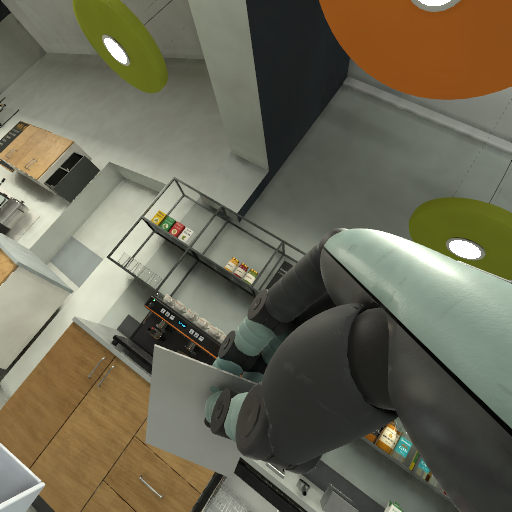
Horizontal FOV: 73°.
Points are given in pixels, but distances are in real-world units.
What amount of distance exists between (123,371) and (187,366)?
2.236m

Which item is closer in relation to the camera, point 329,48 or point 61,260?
point 329,48

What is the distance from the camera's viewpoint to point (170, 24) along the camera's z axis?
4.443 m

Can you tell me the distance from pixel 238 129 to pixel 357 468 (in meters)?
2.631

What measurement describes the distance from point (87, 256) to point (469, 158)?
3963 millimetres

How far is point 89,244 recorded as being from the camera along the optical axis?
395.7cm

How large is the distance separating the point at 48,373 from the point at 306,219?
2.219 metres

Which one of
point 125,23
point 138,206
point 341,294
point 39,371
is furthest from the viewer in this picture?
point 138,206

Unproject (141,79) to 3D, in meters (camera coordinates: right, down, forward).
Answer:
(-0.788, -1.214, 2.371)

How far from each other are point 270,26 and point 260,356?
2292 millimetres

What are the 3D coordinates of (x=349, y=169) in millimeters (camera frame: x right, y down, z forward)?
(857, -793, 3161)

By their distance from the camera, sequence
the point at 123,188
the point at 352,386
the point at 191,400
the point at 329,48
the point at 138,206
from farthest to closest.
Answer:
1. the point at 123,188
2. the point at 138,206
3. the point at 329,48
4. the point at 191,400
5. the point at 352,386

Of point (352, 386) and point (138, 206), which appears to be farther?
point (138, 206)

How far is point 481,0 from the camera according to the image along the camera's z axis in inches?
41.54

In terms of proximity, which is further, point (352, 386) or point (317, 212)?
point (317, 212)

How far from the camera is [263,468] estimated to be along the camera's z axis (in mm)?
1871

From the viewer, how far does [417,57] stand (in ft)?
4.310

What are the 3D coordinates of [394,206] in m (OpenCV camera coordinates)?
(1.202, -0.430, 2.992)

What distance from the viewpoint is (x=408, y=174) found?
3088 mm

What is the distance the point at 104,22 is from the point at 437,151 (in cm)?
281.5

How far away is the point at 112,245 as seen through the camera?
3.791 meters

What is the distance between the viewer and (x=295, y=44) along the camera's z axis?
2.334m

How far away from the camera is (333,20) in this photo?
1389 mm
